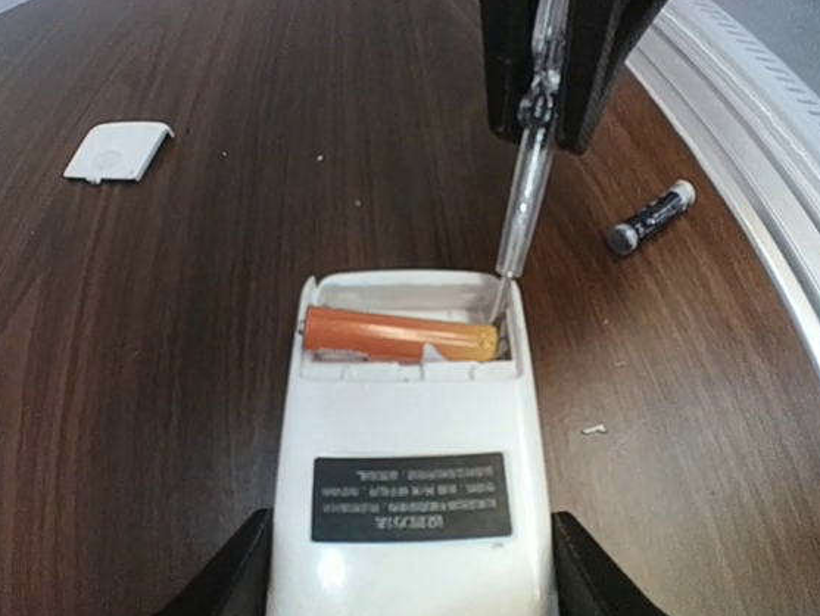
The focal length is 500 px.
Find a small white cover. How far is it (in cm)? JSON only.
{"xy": [118, 149], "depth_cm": 19.2}
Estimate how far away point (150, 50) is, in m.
0.263
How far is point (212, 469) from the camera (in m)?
0.116
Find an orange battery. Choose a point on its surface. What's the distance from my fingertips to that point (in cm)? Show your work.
Where the fingertips would meet: at (412, 537), depth: about 9.3 cm
Orange battery: at (373, 336), depth: about 10.6 cm
Forward = object depth - fingertip depth = 10.6 - 9.3 = 1.3 cm
Right of the fingertips: about -0.8 cm
Down from the fingertips: about -4.1 cm
Distance = sqrt(forward^2 + right^2 + down^2) = sqrt(1.3^2 + (-0.8)^2 + (-4.1)^2) = 4.4 cm
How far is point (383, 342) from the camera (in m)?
0.106
